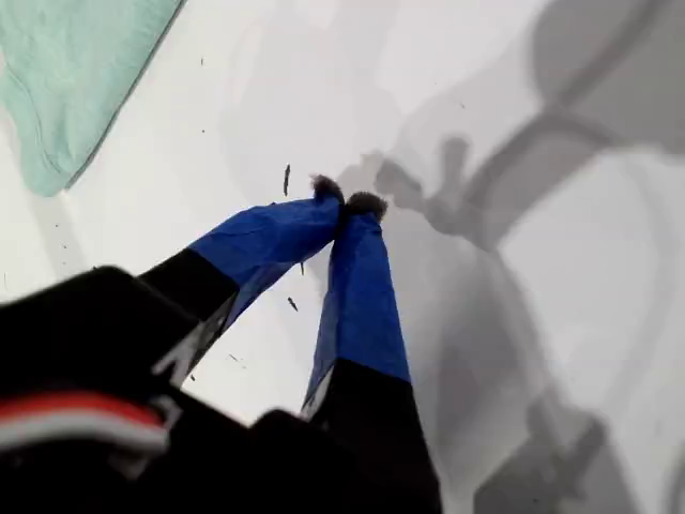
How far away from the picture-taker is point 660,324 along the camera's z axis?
15.4 cm

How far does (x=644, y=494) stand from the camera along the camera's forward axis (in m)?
0.164

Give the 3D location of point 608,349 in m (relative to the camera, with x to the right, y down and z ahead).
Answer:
(0.083, 0.029, 0.163)

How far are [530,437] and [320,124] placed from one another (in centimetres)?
14.0

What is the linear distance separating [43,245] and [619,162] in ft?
1.263

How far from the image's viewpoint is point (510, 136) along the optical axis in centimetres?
16.9

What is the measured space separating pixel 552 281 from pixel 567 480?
68mm

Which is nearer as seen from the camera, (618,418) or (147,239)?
(618,418)

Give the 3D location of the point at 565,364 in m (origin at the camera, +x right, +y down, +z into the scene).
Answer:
(0.073, 0.035, 0.172)

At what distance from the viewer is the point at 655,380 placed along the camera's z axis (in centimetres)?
15.7

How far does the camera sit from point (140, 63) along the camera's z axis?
0.289m

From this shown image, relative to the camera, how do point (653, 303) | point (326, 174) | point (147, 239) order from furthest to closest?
point (147, 239) → point (326, 174) → point (653, 303)

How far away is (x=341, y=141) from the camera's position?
20.6 cm

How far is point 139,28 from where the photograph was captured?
0.910ft

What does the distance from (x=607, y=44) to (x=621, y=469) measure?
0.424 ft

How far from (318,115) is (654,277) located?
0.430 feet

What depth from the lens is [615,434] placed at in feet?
0.546

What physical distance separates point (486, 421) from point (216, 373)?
146 millimetres

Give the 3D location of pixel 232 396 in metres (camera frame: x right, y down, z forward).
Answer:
(-0.055, 0.072, 0.273)

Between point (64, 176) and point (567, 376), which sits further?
point (64, 176)

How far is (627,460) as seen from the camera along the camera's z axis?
0.166 meters

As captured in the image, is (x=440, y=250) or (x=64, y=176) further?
(x=64, y=176)

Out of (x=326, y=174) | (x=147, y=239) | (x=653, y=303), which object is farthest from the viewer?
(x=147, y=239)
